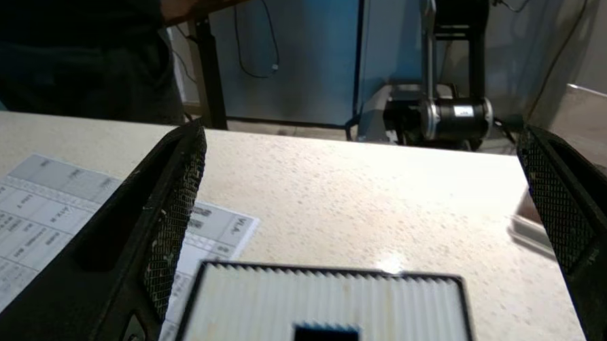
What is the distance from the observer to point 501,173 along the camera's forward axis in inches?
19.22

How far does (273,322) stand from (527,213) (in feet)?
1.06

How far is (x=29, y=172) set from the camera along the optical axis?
50.4cm

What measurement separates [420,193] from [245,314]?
12.12 inches

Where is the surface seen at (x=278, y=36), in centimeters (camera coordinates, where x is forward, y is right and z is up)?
(171.3, -9.4, 51.9)

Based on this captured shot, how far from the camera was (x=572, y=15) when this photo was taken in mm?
1373

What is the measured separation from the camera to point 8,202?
0.47m

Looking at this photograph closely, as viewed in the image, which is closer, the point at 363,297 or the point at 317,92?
the point at 363,297

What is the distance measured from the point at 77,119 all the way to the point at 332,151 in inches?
12.97

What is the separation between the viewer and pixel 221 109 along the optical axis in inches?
58.56

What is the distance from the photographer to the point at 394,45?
1707 mm

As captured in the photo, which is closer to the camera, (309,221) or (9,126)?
(309,221)

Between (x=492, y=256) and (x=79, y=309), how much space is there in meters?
0.40

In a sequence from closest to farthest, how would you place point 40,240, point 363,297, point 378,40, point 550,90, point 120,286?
1. point 120,286
2. point 363,297
3. point 40,240
4. point 550,90
5. point 378,40

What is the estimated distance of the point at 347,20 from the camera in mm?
1635

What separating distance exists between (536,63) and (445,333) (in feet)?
5.69

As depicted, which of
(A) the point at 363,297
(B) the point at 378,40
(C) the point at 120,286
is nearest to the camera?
(C) the point at 120,286

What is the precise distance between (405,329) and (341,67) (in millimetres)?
1662

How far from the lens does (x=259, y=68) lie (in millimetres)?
1818

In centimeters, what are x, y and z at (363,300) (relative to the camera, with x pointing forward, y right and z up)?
(20.5, 2.8, -6.0)

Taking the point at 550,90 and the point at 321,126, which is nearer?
the point at 550,90

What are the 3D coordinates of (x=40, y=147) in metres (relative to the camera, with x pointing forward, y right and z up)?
(0.537, -0.309, 0.027)

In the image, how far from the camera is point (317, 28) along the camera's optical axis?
1673mm
